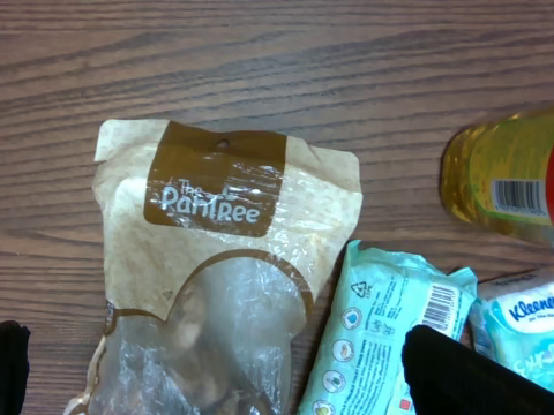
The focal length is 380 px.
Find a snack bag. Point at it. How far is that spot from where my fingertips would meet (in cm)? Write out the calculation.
Where the fingertips would meet: at (224, 343), depth ≈ 9.5 cm
Snack bag: at (230, 205), depth ≈ 20.1 cm
Ahead = object depth − fingertip depth = 20.1 − 9.5 = 10.6 cm
Right of the fingertips ≈ 0.3 cm
Down from the fingertips ≈ -3.5 cm
Distance = √(ahead² + right² + down²) = √(10.6² + 0.3² + (-3.5)²) = 11.2 cm
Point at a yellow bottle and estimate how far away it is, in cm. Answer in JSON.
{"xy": [519, 168], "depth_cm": 16.4}
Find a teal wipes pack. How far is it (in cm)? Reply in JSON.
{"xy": [396, 294], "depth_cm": 21.3}
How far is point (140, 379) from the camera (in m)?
0.188
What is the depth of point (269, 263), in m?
0.211
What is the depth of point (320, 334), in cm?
23.4
